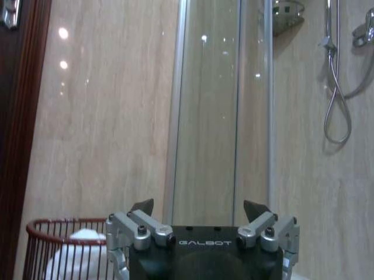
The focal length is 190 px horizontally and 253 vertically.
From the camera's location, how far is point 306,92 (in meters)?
1.187

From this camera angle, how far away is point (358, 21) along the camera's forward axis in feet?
3.357

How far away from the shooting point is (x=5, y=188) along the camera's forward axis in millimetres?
589

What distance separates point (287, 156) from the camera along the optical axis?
4.006ft

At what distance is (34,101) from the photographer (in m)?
0.609

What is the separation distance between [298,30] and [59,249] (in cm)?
156.0

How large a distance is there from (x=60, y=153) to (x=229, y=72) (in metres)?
0.608

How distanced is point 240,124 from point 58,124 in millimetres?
602

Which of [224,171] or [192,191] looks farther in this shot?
[192,191]

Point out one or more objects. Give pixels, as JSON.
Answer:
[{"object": "hamper", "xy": [55, 233]}]

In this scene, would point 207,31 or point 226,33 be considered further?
point 207,31

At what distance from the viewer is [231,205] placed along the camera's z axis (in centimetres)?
56.7

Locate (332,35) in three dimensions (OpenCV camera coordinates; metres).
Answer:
(0.842, -0.476, 1.117)

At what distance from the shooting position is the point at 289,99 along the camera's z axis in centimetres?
127.0

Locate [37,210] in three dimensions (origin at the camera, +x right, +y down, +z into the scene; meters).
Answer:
(-0.488, 0.162, 0.603)

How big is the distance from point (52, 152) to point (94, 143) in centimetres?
12.7

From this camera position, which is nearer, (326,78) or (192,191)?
(192,191)

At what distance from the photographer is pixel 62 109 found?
2.133 ft
